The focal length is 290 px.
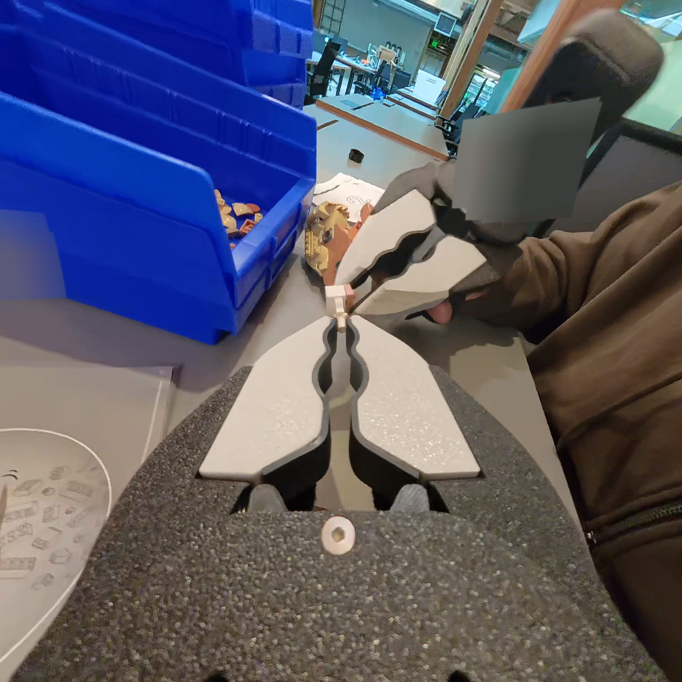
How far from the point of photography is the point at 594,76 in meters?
0.127

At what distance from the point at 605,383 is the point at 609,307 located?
7.6 cm

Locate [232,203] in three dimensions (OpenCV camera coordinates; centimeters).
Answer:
(-11.3, -14.4, 30.0)

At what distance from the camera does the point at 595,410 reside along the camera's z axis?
23.4 centimetres

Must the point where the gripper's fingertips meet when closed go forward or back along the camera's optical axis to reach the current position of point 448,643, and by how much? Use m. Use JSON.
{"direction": "back", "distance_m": 0.105}

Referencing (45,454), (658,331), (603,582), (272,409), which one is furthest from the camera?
(658,331)

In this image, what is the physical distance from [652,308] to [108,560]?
13.91 inches

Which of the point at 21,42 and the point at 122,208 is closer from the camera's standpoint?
the point at 122,208

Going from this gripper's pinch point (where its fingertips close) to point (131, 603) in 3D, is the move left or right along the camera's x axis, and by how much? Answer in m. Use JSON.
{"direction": "left", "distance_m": 0.030}

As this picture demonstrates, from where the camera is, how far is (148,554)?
0.051m

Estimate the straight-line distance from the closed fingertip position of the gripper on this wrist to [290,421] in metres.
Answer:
0.076

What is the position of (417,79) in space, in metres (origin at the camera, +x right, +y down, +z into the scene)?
(1.280, -4.349, 4.763)

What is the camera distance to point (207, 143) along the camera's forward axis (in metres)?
0.293

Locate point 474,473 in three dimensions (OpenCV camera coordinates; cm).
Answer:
(3.0, 2.9, 6.4)

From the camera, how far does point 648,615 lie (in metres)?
0.163

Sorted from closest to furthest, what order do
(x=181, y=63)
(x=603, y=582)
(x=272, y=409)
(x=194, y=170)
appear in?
(x=272, y=409) < (x=194, y=170) < (x=603, y=582) < (x=181, y=63)

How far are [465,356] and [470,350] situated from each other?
1.6cm

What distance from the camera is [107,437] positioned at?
155 millimetres

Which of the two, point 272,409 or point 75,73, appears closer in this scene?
point 272,409

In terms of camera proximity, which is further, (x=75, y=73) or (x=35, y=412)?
(x=75, y=73)

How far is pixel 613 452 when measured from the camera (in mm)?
209

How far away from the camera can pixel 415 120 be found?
85.33 inches

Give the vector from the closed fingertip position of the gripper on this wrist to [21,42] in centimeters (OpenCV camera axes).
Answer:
(-28.7, -26.0, 11.4)

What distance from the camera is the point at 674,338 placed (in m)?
0.200

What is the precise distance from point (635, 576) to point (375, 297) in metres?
0.233

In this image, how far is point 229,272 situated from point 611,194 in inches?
35.18

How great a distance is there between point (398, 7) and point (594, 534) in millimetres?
7207
